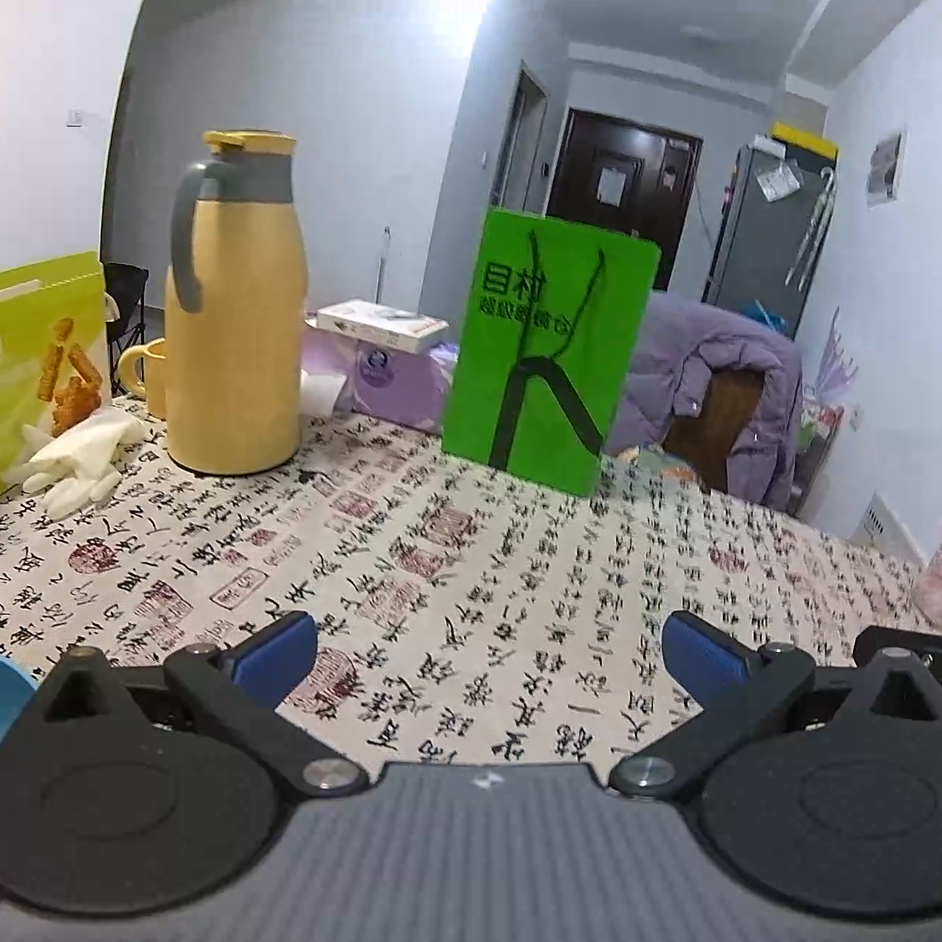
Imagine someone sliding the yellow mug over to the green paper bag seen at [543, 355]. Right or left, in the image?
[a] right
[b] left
[a] right
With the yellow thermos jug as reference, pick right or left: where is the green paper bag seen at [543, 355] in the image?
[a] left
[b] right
[b] right
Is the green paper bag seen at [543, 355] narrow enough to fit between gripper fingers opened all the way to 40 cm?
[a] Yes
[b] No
[a] Yes
